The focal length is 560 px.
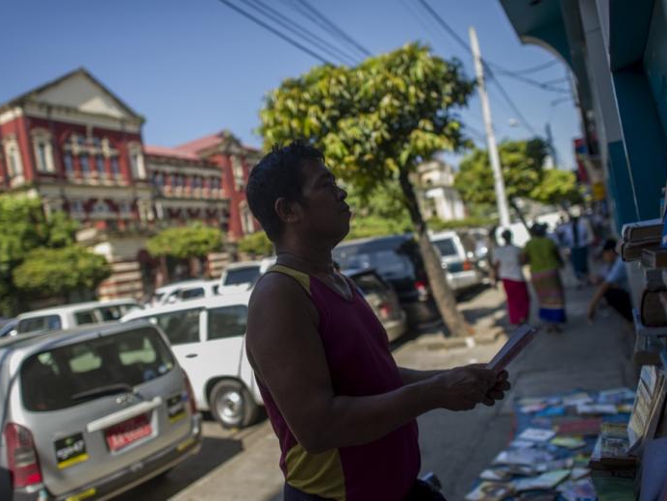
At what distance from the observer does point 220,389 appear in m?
7.06

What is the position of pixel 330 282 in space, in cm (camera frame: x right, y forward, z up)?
(-1, 181, -10)

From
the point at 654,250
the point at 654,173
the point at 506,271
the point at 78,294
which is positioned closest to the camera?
the point at 654,250

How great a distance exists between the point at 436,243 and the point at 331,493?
14.7 m

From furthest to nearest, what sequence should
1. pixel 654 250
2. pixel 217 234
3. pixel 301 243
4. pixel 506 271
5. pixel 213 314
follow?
pixel 217 234 > pixel 506 271 > pixel 213 314 > pixel 301 243 > pixel 654 250

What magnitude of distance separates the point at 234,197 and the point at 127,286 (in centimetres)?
1569

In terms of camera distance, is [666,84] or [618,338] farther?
[618,338]

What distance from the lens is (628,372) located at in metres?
5.97

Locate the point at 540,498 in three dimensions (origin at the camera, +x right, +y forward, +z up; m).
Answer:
(1.16, 3.13, -1.39)

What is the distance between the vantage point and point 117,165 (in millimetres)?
38345

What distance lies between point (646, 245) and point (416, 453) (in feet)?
3.27

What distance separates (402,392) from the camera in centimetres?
151

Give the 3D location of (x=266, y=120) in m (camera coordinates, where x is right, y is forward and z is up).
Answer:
(-1.01, 8.41, 1.94)

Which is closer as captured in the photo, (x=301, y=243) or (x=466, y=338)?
(x=301, y=243)

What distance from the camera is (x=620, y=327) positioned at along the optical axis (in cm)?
834

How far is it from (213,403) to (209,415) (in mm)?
751

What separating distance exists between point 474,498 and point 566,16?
12.6 feet

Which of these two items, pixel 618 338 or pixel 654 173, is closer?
pixel 654 173

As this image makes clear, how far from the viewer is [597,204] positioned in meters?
27.5

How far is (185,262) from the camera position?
39533 mm

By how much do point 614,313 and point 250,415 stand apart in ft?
20.7

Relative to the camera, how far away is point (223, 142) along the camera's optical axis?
47.2 meters

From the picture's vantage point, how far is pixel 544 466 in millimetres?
3580
